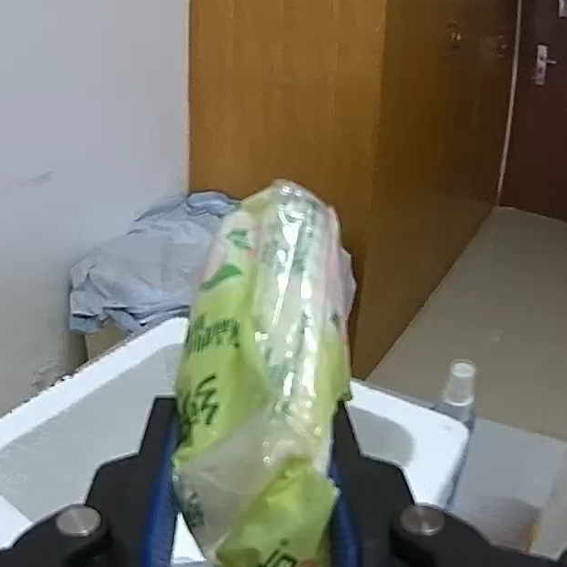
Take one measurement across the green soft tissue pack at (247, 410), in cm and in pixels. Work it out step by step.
Physical size ≈ 2.9 cm
Endpoints: (177, 407), (334, 415)
Apparent size = √((334 − 177)² + (415 − 407)²) = 157 px
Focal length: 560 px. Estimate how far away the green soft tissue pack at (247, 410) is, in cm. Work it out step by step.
Distance = focal length × physical size ÷ apparent size = 560 × 2.9 ÷ 157 = 10.3 cm
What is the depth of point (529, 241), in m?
2.957
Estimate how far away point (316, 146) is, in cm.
142.9
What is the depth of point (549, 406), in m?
1.633
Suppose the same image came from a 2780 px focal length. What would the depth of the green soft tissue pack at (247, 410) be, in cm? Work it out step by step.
Distance = focal length × physical size ÷ apparent size = 2780 × 2.9 ÷ 157 = 51.4 cm
